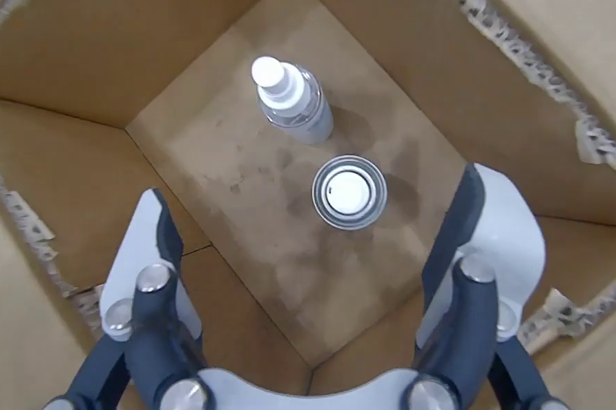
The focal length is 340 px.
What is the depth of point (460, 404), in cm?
6.1
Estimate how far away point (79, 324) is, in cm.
15.3
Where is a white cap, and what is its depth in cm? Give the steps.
Location: (280, 83)
Endpoints: (269, 56), (293, 114)
Apparent size = √((293 − 269)² + (114 − 56)²) = 63 px
Physical size ≈ 3.4 cm
Distance from the camera = focal length × physical size ÷ apparent size = 340 × 3.4 ÷ 63 = 18.3 cm
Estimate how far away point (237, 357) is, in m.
0.222
